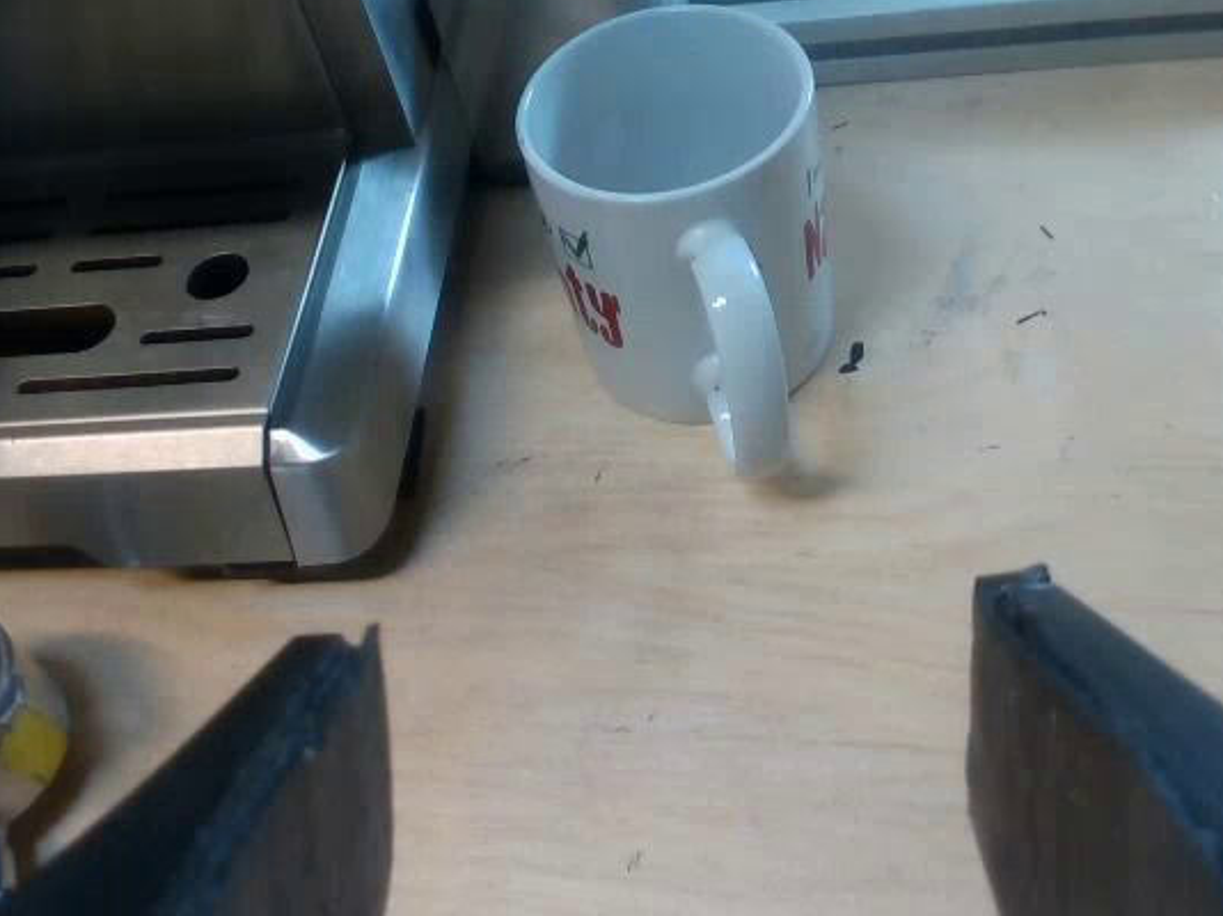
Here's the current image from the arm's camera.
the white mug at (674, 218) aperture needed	0.078 metres
